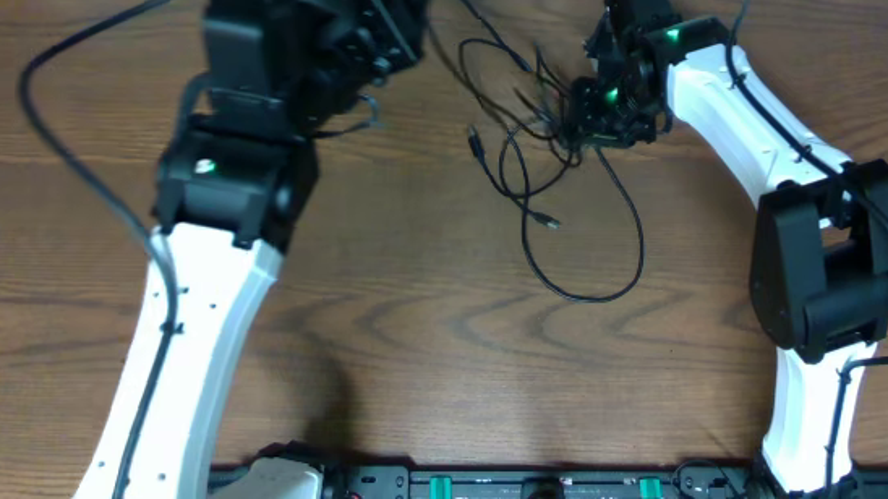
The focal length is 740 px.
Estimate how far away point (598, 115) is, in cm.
81.5
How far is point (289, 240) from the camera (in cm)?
47.8
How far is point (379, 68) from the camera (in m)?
0.55
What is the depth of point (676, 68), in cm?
63.1
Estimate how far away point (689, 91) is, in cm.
62.4
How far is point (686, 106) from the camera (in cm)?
63.9
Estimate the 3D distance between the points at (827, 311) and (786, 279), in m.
0.04
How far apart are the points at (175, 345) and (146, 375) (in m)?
0.02
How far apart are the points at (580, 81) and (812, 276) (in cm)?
38.1
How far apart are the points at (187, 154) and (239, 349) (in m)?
0.12
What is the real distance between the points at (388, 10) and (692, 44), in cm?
27.9
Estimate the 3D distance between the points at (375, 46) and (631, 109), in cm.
33.1
